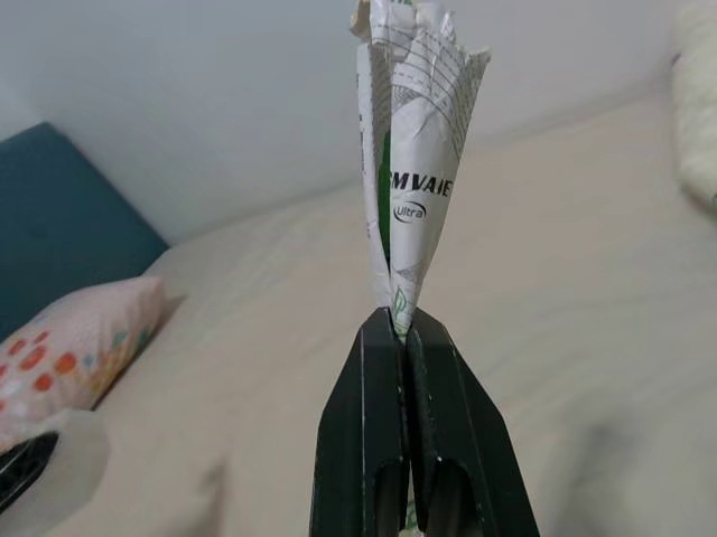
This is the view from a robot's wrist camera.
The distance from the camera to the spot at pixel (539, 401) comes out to 39.8 centimetres.
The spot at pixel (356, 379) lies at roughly 7.9 centimetres from the camera.
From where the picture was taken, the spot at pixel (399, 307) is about 9.7 centimetres away.
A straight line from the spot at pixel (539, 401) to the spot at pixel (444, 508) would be 37.0 centimetres long.
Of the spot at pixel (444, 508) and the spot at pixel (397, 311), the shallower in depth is the spot at pixel (444, 508).
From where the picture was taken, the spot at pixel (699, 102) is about 53.1 centimetres away.
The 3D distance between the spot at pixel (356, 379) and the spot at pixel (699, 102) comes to 63.6 centimetres.
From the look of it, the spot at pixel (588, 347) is 41.5 centimetres from the camera.
